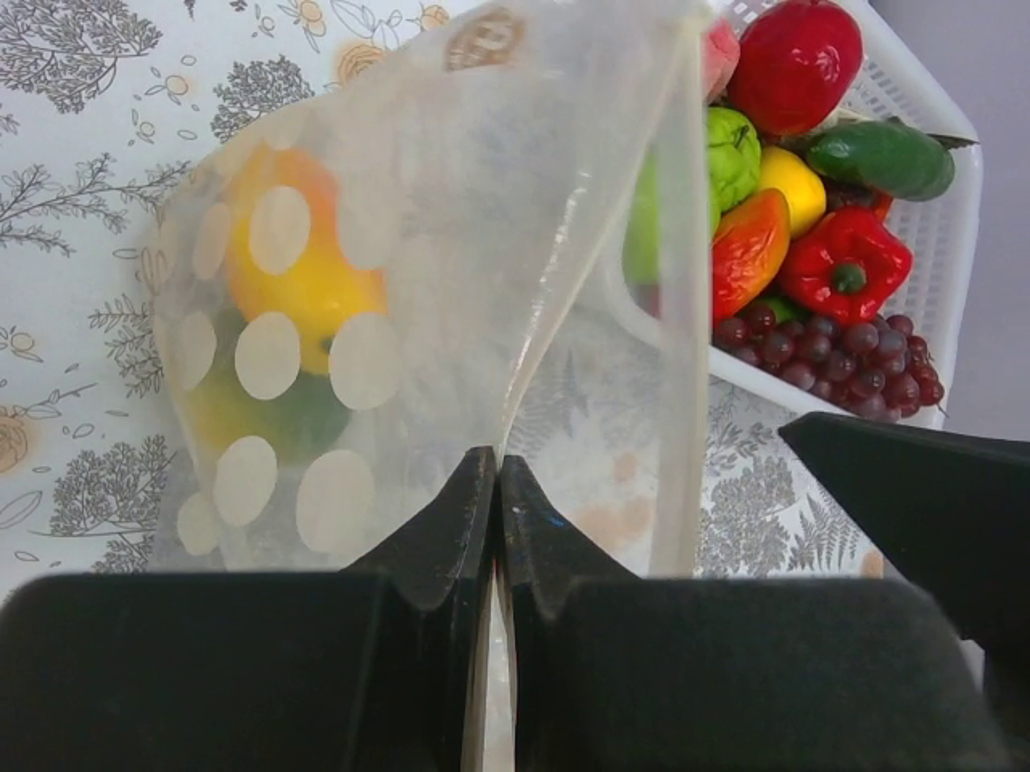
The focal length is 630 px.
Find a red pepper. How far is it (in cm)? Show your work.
Position in the image: (842, 269)
Edges: (809, 309), (881, 224)
Size in the image = √((881 - 809)² + (309 - 224)²) = 111 px
Real size ≈ 7.2 cm
Distance = focal length × real size / size in the image = 630 × 7.2 / 111 = 40.9 cm
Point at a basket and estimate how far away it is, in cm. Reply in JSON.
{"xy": [892, 84], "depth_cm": 44.1}
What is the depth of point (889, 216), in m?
0.517
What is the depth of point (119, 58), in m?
0.280
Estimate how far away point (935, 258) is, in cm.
48.9
